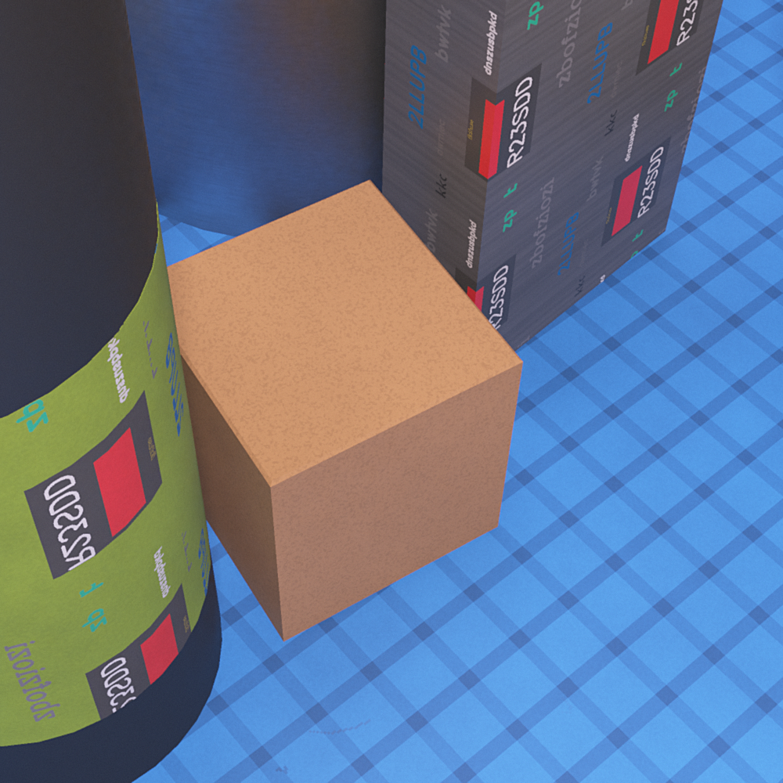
Q1. What depth does the camera see the box near 340,404 at? Answer in a sentence.
A1. I'd estimate 33 cm.

Q2. Roughly how far is the box near 340,404 from point 362,554 in the actual scene? Answer in a sentence.
A2. They're about 5 cm apart.

Q3. Please tell me the depth of point 213,238 as seen from the camera. Answer in a sentence.
A3. The camera is 46 cm from point 213,238.

Q4. What's the camera depth reading for point 11,717? Tell me briefly.
A4. Roughly 31 cm from the viewpoint.

Q5. Report the point-to-point distance between point 398,243 and point 521,420. Tell me briefly.
A5. Just about 8 cm.

Q6. What's the camera's distance to point 398,243? Tell me briefly.
A6. About 36 cm.

